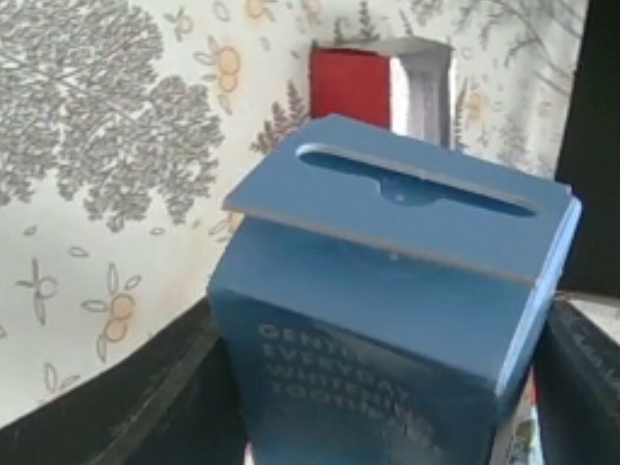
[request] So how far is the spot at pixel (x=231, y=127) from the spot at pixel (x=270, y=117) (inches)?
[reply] 0.8
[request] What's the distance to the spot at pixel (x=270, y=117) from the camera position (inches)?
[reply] 14.6
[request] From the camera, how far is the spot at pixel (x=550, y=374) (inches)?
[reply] 4.9
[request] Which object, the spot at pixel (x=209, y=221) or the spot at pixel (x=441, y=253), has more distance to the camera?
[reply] spot at pixel (x=209, y=221)
